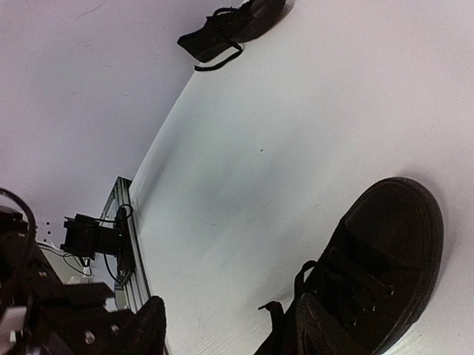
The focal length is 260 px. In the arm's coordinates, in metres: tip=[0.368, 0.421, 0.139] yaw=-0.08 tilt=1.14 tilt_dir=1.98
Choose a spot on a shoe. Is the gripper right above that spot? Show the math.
Shoe: pixel (367, 288)
Where the gripper would land: (332, 295)
Offset right in the image ~ 0.025 m
Offset up in the image ~ 0.002 m
Image right, in the arm's axes = (cos(yaw), sin(yaw)) = (cos(-0.08), sin(-0.08)) = (0.997, -0.080)
Image up, in the arm's axes = (-sin(yaw), cos(yaw)) = (0.080, 0.997)
Move = offset right * image right + offset up * image up = 0.025 * (0.997, -0.080) + 0.002 * (0.080, 0.997) = (0.025, 0.000) m
Target = tip + move = (0.368, 0.421) + (0.025, 0.000) = (0.393, 0.421) m
Distance to move = sqrt(0.025**2 + 0.000**2) = 0.025 m
Lined up (within 0.02 m)? 0.025 >= 0.02, so no
